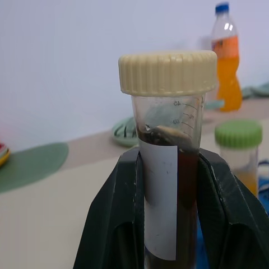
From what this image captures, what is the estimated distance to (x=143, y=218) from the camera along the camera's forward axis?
71 millimetres

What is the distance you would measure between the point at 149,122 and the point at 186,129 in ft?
0.041

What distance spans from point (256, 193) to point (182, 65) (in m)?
0.152

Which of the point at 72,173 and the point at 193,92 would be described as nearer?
the point at 193,92

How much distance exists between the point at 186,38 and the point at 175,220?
560 millimetres

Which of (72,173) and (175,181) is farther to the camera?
(72,173)

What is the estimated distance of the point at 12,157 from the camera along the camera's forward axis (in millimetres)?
568

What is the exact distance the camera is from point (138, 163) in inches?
3.18

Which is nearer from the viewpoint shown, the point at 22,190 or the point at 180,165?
the point at 180,165

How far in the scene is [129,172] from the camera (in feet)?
0.248

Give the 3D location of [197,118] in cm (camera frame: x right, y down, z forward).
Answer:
(2.1, -0.5, 7.4)

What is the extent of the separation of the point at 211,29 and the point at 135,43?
199 millimetres

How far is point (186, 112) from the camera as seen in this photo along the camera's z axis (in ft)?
0.234

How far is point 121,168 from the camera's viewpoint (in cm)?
7.8

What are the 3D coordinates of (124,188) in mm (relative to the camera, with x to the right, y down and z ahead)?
(-3, 17, 69)

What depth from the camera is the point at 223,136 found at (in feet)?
0.511

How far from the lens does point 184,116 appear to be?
72 mm
